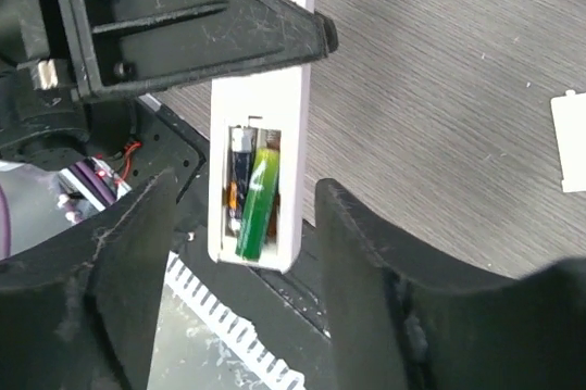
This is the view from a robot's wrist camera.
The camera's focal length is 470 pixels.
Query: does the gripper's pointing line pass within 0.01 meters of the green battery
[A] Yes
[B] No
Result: [B] No
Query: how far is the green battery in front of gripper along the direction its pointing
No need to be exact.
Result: 0.02 meters
